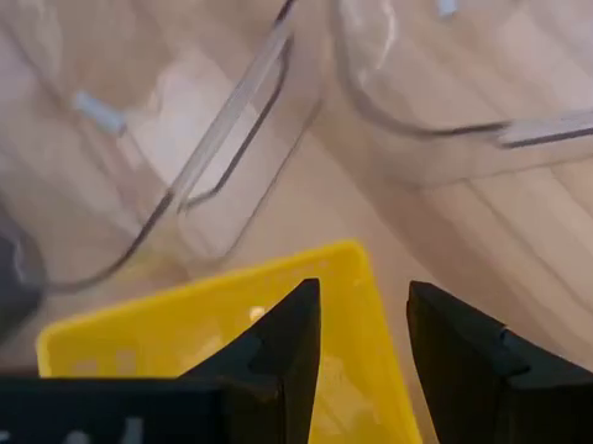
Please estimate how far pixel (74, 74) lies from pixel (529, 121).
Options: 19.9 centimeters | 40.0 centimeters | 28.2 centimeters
28.2 centimeters
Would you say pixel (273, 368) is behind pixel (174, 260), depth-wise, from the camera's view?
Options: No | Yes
No
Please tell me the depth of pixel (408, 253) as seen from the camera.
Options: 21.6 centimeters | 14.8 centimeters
21.6 centimeters
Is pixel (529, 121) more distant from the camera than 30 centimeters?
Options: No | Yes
No
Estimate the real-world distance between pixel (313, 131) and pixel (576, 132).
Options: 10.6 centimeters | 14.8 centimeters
14.8 centimeters
